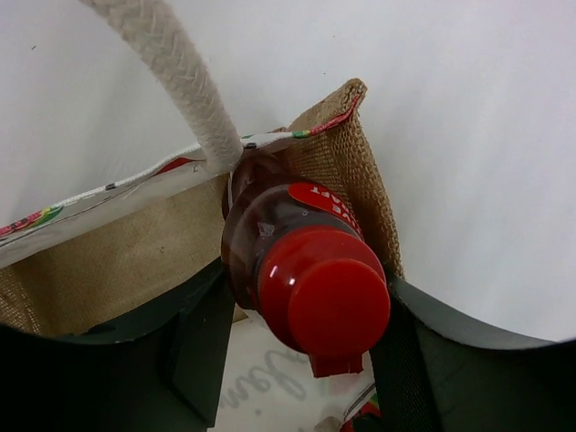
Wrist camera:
**Question:** Give me the range from the camera to point (233, 156). [centimetres] Digits only.
**Answer:** 10.1

**Question:** Can you measure point (36, 207) to point (558, 186), in centimetres? Digits only.
**Answer:** 41.0

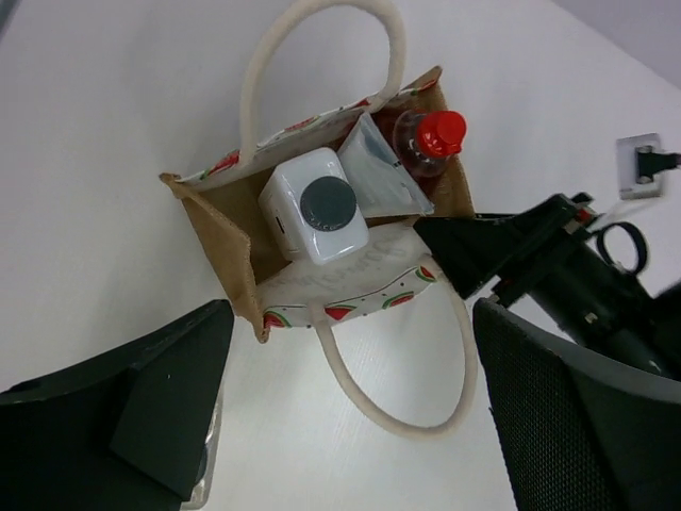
**Question:** Give me the range from the camera to point (50, 111). [centimetres] Digits only.
**Answer:** 37.4

**Question:** Can you measure point (50, 111) to point (661, 186), in centimetres? Digits only.
**Answer:** 49.0

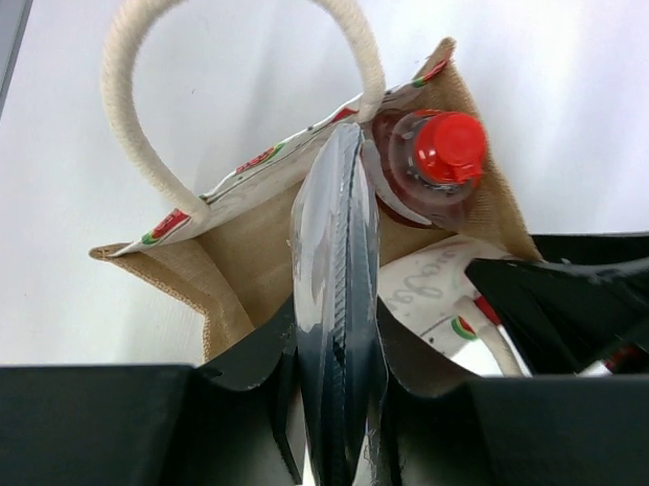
**Question:** Give me the range from the camera to point (565, 276). [centimetres] Digits only.
**Answer:** 18.6

**Question:** Can you measure point (501, 224) to point (72, 211), in centimetres? Digits only.
**Answer:** 35.2

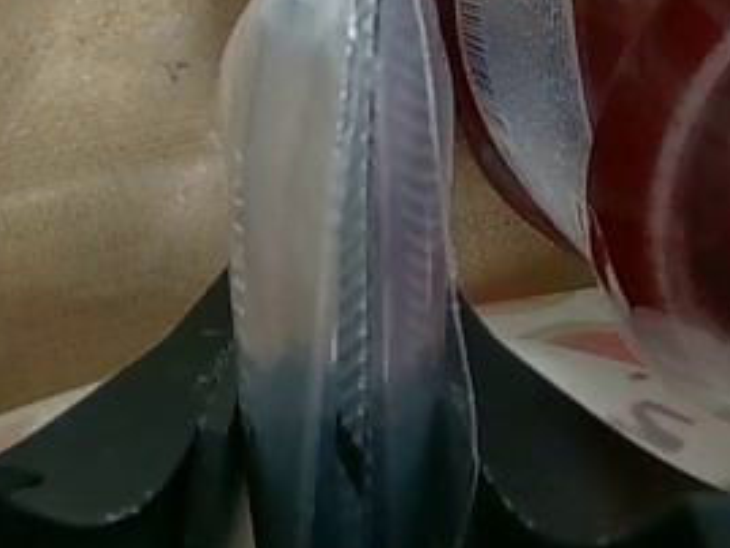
**Question:** Give me the range from the camera to point (679, 61). [centimetres] Digits only.
**Answer:** 10.7

**Question:** Can you measure point (649, 131) to point (679, 61), in centimetres? Digits only.
**Answer:** 0.8

